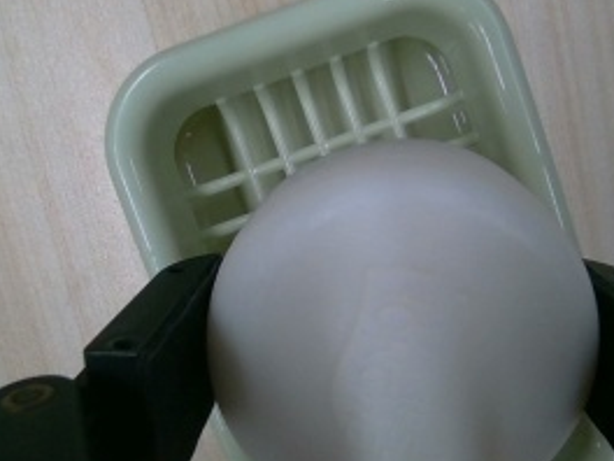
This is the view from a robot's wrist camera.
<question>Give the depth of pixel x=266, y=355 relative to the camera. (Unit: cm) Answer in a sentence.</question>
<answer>In this image, the depth of pixel x=266, y=355 is roughly 7.3 cm.</answer>
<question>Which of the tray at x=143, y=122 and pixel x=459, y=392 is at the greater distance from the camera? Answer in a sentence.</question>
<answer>From the camera's viewpoint, the farther of the tray at x=143, y=122 and pixel x=459, y=392 is the tray at x=143, y=122.</answer>
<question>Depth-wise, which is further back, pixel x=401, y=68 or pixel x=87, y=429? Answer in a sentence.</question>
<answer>Of pixel x=401, y=68 and pixel x=87, y=429, the camera is farther from pixel x=401, y=68.</answer>
